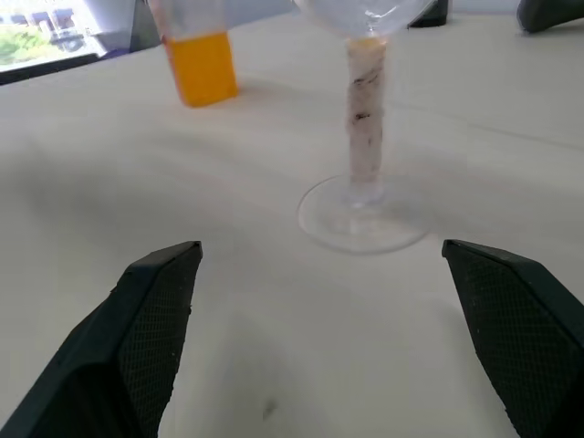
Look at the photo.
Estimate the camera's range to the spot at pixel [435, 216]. 18.2 cm.
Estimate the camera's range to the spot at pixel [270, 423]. 10.6 cm.
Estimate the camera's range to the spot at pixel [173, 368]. 7.8 cm.
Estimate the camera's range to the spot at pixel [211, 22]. 32.7 cm.
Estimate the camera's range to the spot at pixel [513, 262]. 7.6 cm.
